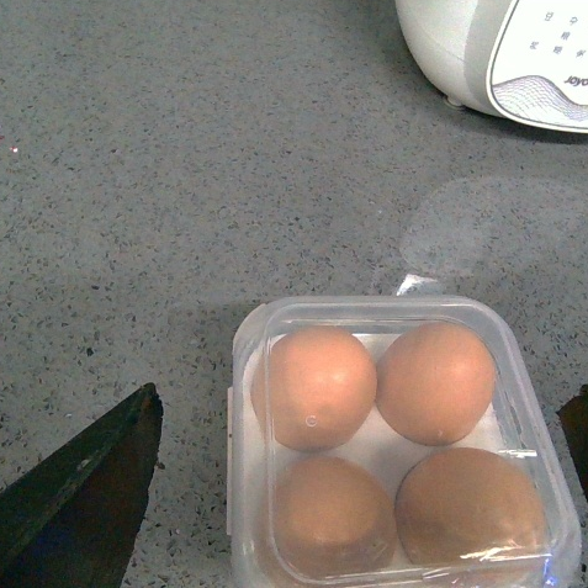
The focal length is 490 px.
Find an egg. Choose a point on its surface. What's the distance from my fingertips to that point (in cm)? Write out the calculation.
Where the fingertips would meet: at (360, 403), depth ≈ 10.2 cm
Egg: at (436, 371), depth ≈ 16.3 cm
Ahead = object depth - fingertip depth = 16.3 - 10.2 = 6.1 cm
Right of the fingertips ≈ 3.1 cm
Down from the fingertips ≈ 0.3 cm
Straight-line distance = √(ahead² + right² + down²) = √(6.1² + 3.1² + 0.3²) = 6.8 cm
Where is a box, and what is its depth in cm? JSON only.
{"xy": [510, 430], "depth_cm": 15.9}
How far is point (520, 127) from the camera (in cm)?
37.0
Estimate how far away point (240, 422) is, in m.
0.153
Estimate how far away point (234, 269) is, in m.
0.245
